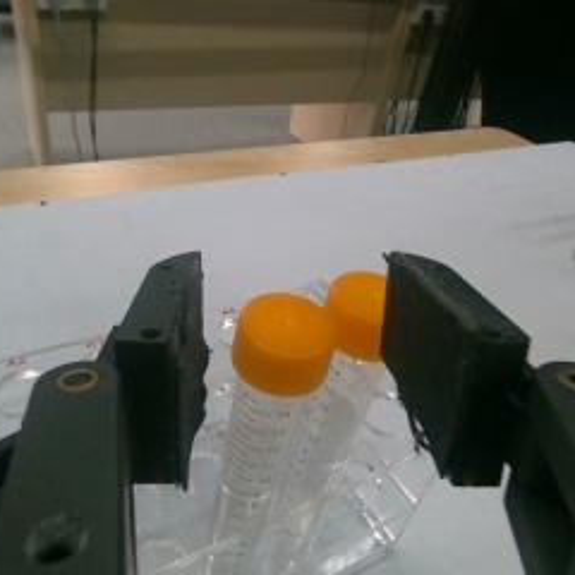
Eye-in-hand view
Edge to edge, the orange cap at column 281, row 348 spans two centimetres.
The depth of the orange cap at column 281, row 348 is ten centimetres.
